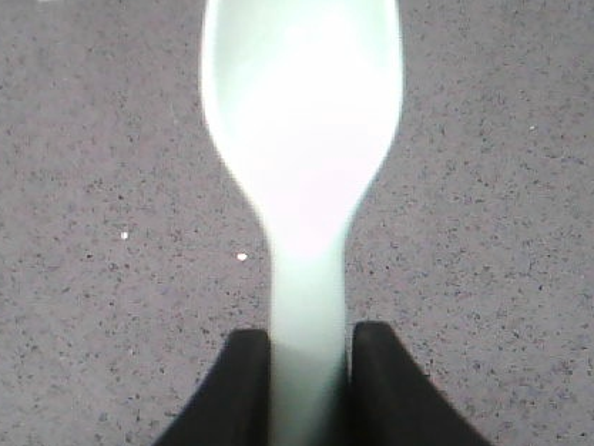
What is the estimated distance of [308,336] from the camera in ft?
0.387

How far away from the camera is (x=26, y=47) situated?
535 millimetres

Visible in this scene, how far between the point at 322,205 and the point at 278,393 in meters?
0.032

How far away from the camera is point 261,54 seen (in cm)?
11.6

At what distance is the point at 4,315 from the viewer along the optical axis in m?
0.415

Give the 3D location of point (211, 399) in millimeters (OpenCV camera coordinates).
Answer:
(-11, 23, 93)

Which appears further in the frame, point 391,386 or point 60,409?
point 60,409

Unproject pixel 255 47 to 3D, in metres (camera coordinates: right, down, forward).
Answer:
(-0.007, -0.029, 0.116)

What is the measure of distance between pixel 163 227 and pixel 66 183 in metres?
0.075

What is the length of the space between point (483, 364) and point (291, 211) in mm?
316

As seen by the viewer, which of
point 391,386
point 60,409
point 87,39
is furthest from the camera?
point 87,39

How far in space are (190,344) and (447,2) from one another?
0.355m

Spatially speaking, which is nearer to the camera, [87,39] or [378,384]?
[378,384]

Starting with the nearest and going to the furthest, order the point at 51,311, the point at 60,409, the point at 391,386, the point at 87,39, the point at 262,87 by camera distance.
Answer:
the point at 391,386 → the point at 262,87 → the point at 60,409 → the point at 51,311 → the point at 87,39

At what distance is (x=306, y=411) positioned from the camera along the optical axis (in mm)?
116

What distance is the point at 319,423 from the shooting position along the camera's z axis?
11.8 cm

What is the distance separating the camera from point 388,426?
87 millimetres

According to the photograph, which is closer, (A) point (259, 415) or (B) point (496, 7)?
(A) point (259, 415)

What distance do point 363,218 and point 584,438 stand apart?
177mm

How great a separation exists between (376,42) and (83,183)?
1.261 feet

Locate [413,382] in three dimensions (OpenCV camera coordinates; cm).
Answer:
(1.6, 2.2, 9.8)

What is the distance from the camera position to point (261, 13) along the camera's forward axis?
4.51 inches

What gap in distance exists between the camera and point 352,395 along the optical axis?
11.2 cm
